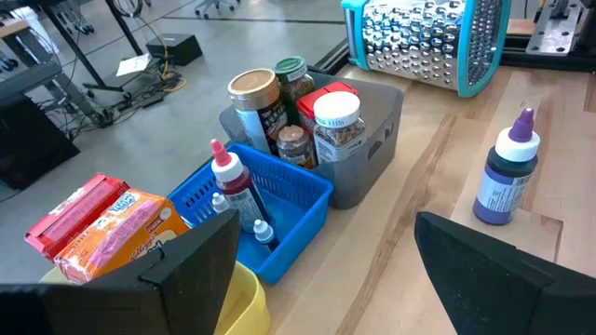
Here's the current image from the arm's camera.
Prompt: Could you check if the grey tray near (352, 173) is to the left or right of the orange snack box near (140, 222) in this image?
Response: Right.

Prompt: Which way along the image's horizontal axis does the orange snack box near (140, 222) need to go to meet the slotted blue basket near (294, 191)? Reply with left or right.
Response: Right.

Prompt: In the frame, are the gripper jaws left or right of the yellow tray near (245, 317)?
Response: Right.

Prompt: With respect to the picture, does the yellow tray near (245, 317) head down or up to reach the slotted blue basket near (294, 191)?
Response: Up.

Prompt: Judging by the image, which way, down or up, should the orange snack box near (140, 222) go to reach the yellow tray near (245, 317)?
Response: Down.

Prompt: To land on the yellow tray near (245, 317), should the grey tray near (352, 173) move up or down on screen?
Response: Down.

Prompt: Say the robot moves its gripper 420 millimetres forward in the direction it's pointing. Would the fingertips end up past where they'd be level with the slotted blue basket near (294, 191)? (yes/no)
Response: Yes.

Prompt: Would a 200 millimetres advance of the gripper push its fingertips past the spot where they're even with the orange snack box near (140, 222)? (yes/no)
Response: Yes.

